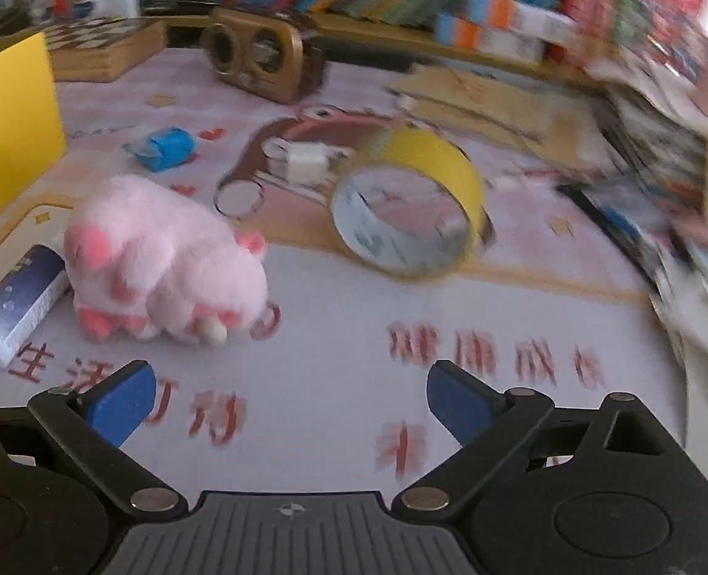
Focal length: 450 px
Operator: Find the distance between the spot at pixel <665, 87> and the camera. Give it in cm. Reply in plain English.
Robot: The depth of the spot at pixel <665, 87> is 41.5 centimeters.
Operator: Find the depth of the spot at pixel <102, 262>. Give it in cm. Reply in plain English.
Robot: Measured from the camera, the spot at pixel <102, 262> is 17.8 centimeters away.
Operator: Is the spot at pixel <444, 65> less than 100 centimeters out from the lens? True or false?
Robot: true
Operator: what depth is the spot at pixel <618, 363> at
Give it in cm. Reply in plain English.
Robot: The range from the camera to the spot at pixel <618, 363> is 25.7 centimeters.
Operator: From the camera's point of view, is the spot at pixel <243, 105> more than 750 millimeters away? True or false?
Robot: false
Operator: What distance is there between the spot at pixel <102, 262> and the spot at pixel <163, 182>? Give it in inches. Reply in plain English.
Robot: The distance of the spot at pixel <102, 262> from the spot at pixel <163, 182> is about 6.6 inches.
